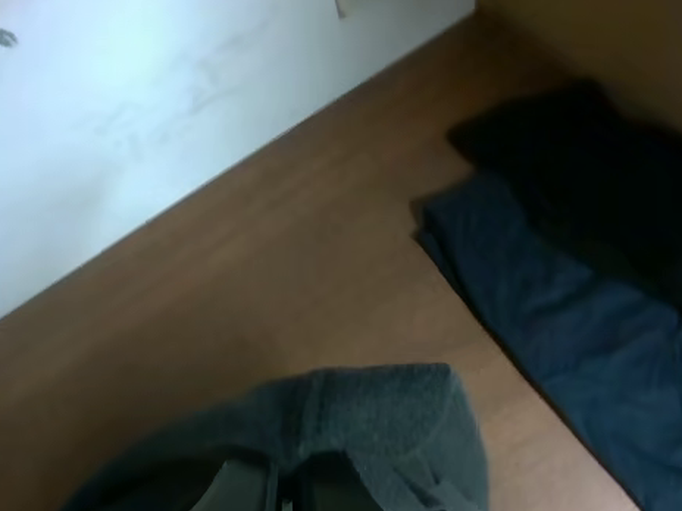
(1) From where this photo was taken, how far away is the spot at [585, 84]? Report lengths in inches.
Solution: 25.6in or so.
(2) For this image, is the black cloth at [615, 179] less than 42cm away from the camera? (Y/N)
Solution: N
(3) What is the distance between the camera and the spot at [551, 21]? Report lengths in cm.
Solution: It's roughly 65.8cm from the lens.
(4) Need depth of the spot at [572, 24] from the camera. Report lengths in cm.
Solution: Somewhere near 63.0cm.
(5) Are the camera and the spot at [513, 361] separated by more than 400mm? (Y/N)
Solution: Y
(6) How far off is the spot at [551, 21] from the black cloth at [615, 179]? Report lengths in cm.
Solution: Close to 23.7cm.
